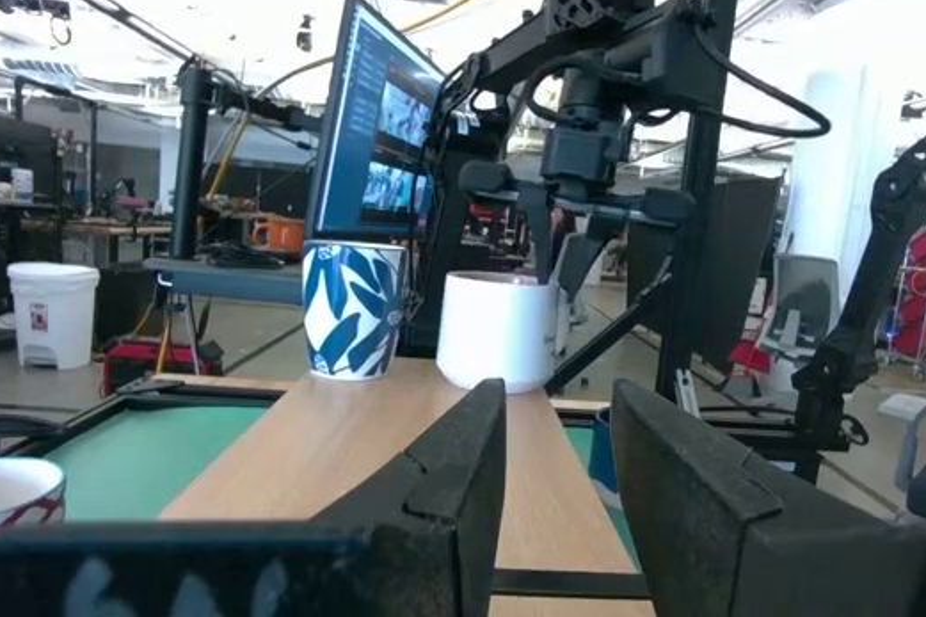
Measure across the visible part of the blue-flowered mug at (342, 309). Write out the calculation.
Physical size: about 7.5 cm
Endpoints: (304, 308), (402, 313)
Size in pixels = sqrt((402 - 304)^2 + (313 - 308)^2) = 98 px
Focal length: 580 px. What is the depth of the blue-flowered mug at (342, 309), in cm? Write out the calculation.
Distance from the camera = focal length * physical size / size in pixels = 580 * 7.5 / 98 = 44.4 cm
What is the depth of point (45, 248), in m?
3.59
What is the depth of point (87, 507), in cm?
49.1
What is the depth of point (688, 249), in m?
0.66
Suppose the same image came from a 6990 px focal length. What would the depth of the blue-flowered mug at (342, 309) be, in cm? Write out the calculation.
Distance from the camera = focal length * physical size / size in pixels = 6990 * 7.5 / 98 = 534.9 cm
